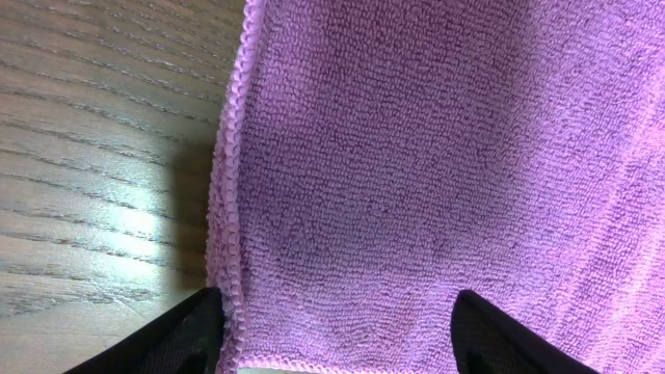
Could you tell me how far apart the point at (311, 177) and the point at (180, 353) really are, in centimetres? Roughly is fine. 5 cm
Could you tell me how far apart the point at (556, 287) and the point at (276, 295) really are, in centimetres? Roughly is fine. 11 cm
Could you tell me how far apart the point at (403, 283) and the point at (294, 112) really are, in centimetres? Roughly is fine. 7 cm
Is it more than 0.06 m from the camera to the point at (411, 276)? yes
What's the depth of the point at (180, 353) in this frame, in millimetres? 73 mm
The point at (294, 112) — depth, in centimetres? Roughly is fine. 9 cm
